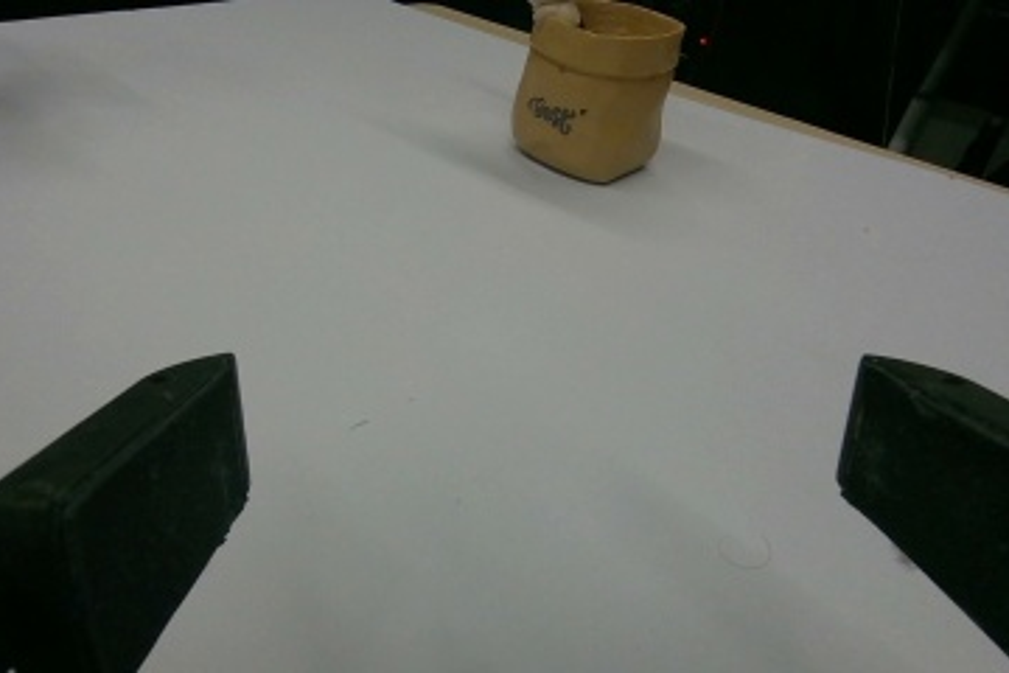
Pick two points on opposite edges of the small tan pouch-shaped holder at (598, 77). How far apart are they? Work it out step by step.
Real size ~ 7.6 cm
Edge pixels: (525, 71), (664, 106)
Size in pixels = sqrt((664 - 525)**2 + (106 - 71)**2) = 143 px
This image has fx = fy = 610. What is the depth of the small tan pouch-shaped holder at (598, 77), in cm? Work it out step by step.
Depth = focal length * real size / size in pixels = 610 * 7.6 / 143 = 32.4 cm
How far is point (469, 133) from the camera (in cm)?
37.9
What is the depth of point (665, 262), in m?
0.278
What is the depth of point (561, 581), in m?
0.156
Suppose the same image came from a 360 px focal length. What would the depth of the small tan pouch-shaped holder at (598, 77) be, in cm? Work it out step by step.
Depth = focal length * real size / size in pixels = 360 * 7.6 / 143 = 19.1 cm
